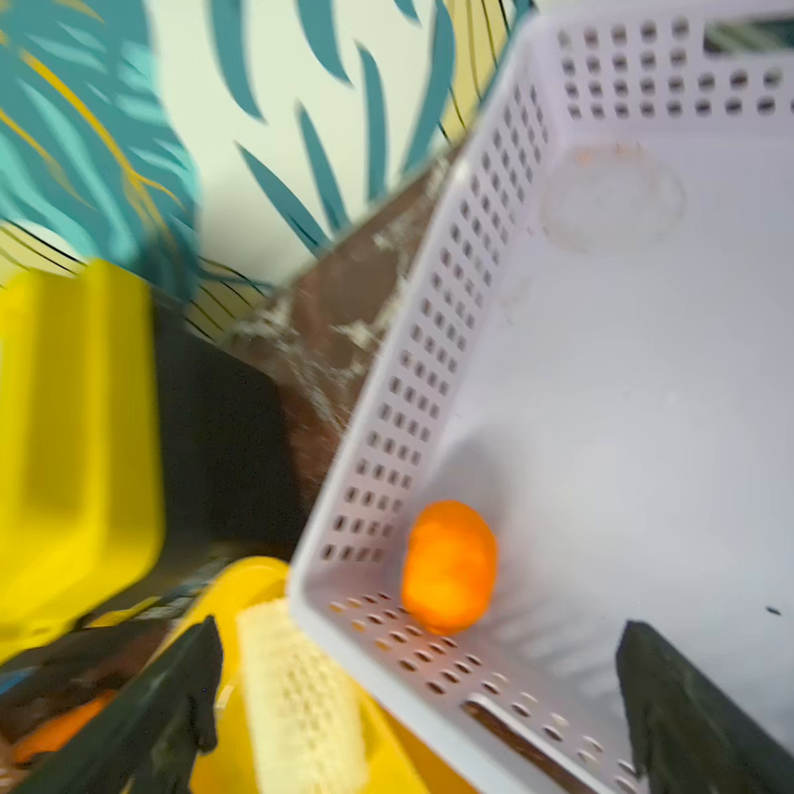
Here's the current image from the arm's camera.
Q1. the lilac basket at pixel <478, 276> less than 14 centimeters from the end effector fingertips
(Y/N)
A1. N

